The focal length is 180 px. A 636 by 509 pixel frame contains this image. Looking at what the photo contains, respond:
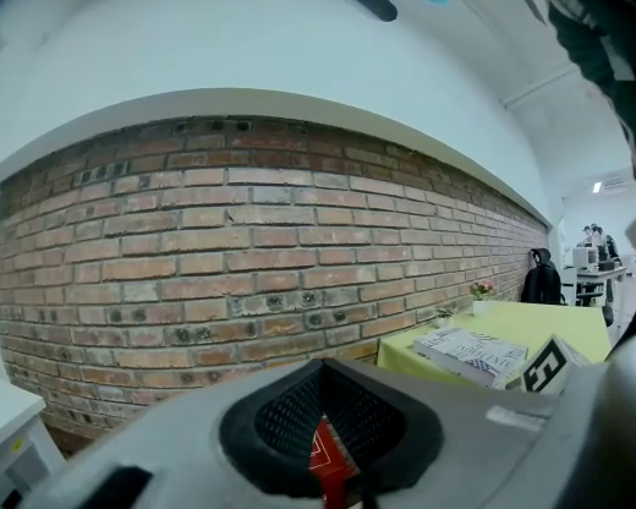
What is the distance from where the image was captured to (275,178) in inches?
19.43

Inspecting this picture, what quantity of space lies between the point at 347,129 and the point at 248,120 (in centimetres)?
33.4

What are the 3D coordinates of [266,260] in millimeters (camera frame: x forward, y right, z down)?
(460, -133, 13)

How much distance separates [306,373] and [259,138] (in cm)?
59.8

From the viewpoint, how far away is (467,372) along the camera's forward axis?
0.26 metres

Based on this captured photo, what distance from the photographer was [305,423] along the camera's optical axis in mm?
68

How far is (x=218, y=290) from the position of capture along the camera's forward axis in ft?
1.36

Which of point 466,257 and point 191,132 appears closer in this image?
point 191,132

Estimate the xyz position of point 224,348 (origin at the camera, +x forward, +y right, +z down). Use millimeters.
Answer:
(398, -236, 233)

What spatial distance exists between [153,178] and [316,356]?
0.67 m

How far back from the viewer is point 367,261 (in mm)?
557

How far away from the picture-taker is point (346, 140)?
0.59 metres

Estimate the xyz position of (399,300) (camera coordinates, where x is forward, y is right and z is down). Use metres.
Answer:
(0.583, 0.276, 0.152)

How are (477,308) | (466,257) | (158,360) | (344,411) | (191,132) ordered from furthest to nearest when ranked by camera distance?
(466,257) > (477,308) > (191,132) > (158,360) > (344,411)

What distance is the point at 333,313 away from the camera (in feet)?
1.65

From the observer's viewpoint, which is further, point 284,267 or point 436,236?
point 436,236

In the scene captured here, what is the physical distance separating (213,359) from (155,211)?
0.41 m

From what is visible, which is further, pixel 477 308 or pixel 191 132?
pixel 477 308

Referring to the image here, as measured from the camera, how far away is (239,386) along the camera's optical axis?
0.06 m

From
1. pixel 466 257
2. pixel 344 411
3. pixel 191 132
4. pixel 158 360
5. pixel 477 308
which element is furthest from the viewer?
pixel 466 257

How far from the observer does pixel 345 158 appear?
1.888 ft

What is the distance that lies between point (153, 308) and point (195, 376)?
0.662 ft

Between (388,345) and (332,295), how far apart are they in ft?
0.78
